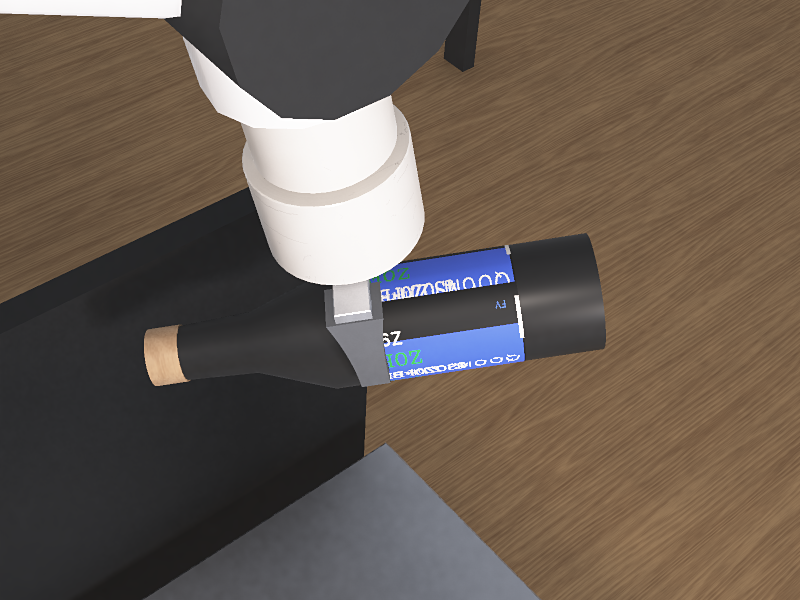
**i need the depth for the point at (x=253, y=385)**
770 mm.

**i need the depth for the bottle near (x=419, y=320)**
551 mm.

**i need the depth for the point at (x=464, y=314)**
549 mm.

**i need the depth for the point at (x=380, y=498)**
830 mm.

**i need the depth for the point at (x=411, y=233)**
501 mm.

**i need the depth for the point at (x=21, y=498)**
679 mm.

